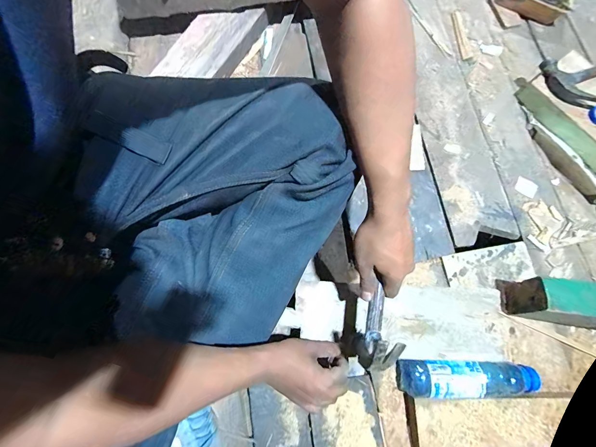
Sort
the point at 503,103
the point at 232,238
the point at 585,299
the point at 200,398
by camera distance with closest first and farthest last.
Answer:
1. the point at 200,398
2. the point at 232,238
3. the point at 585,299
4. the point at 503,103

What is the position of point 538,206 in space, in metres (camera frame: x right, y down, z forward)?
(0.482, -0.033, 0.609)

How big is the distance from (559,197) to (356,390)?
1.825 feet

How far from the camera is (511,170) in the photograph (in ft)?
2.064

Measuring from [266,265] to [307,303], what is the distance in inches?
5.04

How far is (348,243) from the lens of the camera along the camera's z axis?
580 millimetres

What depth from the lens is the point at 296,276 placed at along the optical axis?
0.438 m

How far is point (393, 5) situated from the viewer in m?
0.246

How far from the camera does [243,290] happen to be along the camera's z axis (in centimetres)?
39.7

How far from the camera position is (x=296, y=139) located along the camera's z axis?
0.332m

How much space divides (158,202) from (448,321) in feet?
1.528

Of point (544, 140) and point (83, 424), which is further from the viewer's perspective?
point (544, 140)

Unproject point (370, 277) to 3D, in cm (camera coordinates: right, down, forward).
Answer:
(9.4, 7.0, 39.1)

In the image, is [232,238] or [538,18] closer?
[232,238]

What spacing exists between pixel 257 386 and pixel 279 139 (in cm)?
40.7

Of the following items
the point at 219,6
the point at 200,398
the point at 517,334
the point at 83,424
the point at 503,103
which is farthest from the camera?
the point at 503,103

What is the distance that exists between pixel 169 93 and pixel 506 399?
2.197 ft

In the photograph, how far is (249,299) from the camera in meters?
0.403

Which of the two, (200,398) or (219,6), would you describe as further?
(219,6)

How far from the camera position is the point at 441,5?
2.428 feet

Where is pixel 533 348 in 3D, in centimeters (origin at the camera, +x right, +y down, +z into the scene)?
(42.0, 22.2, 54.1)

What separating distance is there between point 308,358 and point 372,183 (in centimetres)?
24.9

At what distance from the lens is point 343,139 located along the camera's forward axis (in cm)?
32.7
